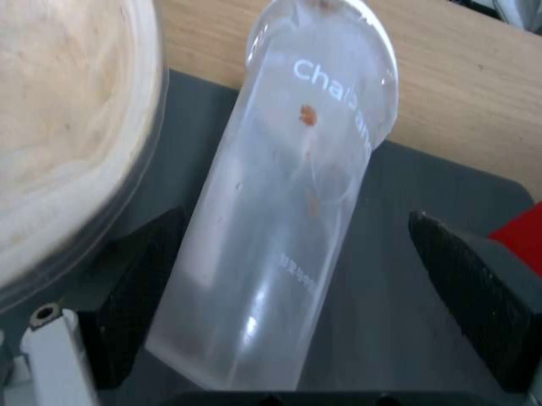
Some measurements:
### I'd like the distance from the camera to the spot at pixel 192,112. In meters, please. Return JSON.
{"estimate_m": 0.194}

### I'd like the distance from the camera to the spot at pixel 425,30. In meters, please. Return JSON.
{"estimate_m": 0.319}

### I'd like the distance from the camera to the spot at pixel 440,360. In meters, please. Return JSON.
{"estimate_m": 0.156}

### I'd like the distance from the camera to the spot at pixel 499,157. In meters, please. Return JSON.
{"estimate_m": 0.247}

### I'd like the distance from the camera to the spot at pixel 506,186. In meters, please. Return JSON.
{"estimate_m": 0.231}

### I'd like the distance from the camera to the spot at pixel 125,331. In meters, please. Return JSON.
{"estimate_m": 0.081}

